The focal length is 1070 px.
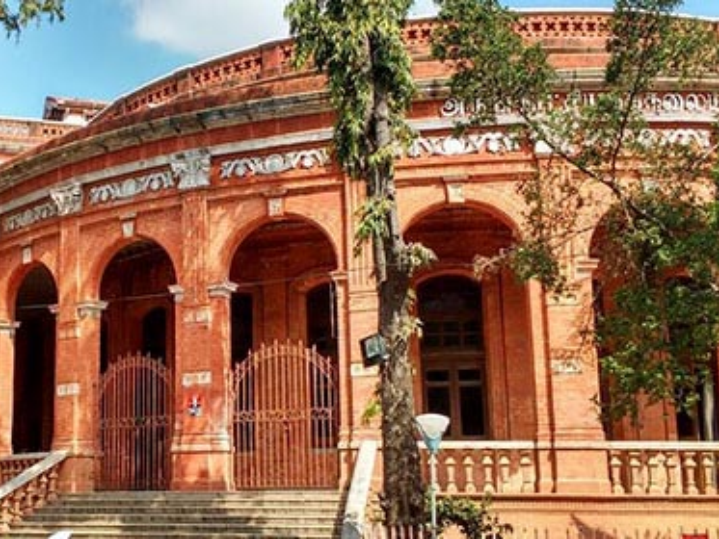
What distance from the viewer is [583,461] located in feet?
50.7

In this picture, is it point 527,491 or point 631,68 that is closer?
point 631,68

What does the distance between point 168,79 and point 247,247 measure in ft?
11.8

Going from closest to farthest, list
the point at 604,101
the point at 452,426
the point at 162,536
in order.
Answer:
the point at 604,101, the point at 162,536, the point at 452,426

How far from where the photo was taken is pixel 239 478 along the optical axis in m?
17.2

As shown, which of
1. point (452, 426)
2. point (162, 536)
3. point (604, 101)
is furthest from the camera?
point (452, 426)

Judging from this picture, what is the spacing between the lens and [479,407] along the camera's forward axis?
62.8 feet

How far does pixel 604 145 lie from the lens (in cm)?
1226

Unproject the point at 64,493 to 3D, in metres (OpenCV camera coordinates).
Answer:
(-5.00, 3.81, 17.79)

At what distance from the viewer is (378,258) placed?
38.7 ft

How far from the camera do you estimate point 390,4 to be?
466 inches

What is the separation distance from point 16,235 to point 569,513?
458 inches

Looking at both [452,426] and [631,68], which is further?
[452,426]

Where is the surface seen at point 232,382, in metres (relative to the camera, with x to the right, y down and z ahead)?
(-2.05, 1.82, 17.10)

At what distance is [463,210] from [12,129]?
19495mm

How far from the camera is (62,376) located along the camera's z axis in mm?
18572

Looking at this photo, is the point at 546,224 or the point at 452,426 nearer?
the point at 546,224

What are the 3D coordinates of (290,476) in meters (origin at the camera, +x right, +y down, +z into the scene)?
(-1.07, 3.20, 16.47)

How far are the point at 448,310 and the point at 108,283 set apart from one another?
25.2 feet

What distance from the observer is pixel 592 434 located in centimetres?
1560

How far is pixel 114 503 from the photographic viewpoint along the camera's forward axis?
16606mm

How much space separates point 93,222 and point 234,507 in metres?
6.26

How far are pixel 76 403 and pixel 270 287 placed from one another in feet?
14.1
